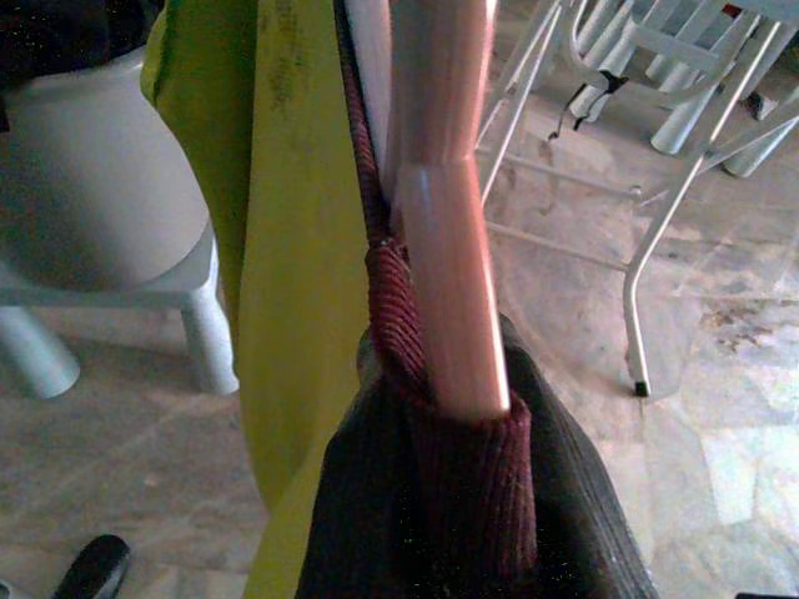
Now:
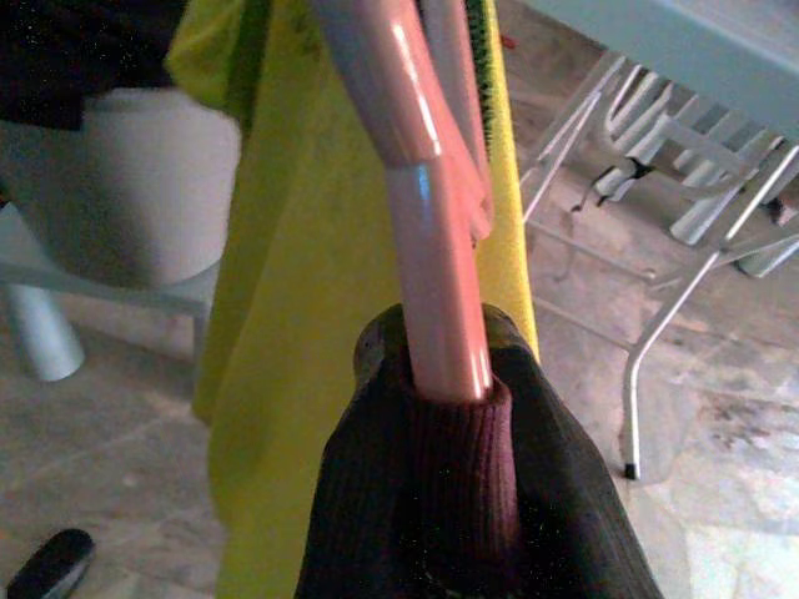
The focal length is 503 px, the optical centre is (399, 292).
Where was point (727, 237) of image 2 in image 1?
[709, 140]
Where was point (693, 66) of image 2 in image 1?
out of view
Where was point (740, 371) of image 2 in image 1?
[737, 273]
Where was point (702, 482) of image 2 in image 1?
[712, 388]
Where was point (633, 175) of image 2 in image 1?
[607, 90]
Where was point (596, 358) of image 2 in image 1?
[593, 284]
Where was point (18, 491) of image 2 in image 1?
[42, 508]
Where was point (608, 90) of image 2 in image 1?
[569, 3]
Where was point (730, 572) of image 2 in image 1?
[748, 467]
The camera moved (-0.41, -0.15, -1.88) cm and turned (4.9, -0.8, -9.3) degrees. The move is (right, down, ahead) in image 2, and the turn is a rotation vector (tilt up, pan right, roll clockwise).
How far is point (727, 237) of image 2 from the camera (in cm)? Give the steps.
In image 1: (709, 140)
Lens distortion: small
Without the rotation = (709, 140) rotated by (-4.9, 0.8, 9.3) degrees = (730, 236)
Shift in x = 730 - 727 = 3 px, too small to triangulate
Estimated depth ≈ 87.2 cm
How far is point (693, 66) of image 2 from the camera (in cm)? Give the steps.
In image 1: out of view, so can't triangulate
Estimated depth ≈ 38.8 cm
